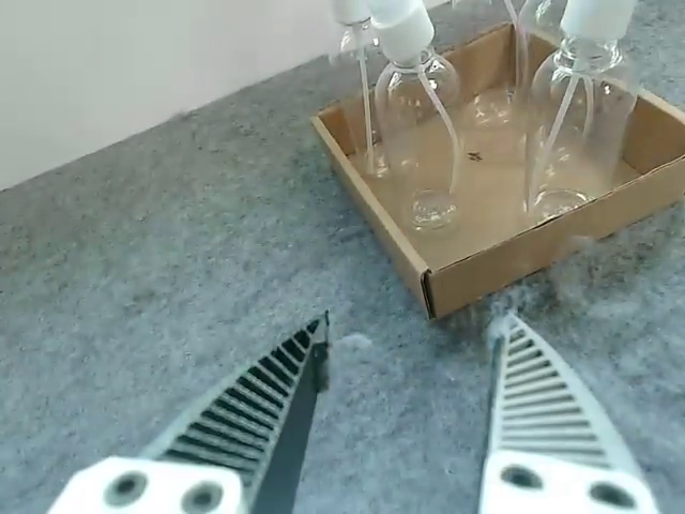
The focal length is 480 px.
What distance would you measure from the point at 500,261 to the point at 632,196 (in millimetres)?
70

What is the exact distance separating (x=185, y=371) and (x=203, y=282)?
59 millimetres

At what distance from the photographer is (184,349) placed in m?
0.271

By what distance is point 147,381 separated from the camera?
0.867ft

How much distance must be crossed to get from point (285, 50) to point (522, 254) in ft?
0.969

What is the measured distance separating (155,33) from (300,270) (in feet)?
0.790

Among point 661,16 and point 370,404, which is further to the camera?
point 661,16

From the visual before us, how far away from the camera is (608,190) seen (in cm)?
26.8

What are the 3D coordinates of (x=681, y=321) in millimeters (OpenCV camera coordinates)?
(150, 29, 215)

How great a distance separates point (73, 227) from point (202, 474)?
344mm

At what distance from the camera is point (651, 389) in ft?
0.659

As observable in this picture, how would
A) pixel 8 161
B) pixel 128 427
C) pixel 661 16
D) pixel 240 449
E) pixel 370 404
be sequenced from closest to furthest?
pixel 240 449 → pixel 370 404 → pixel 128 427 → pixel 661 16 → pixel 8 161

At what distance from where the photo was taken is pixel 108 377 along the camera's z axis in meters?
0.272

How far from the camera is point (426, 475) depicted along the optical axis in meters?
0.201

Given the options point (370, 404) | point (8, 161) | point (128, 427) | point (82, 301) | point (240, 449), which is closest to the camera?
point (240, 449)

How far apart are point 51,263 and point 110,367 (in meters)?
0.117

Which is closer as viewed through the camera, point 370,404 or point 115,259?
point 370,404

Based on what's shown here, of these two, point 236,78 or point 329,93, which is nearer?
point 329,93

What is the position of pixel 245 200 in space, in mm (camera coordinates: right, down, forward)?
(-68, -38, 337)

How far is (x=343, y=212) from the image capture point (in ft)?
1.004

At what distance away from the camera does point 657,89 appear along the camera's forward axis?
1.005ft

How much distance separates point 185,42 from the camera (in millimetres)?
394

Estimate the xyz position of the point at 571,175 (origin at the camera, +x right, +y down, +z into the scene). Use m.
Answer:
(0.122, -0.043, 0.260)
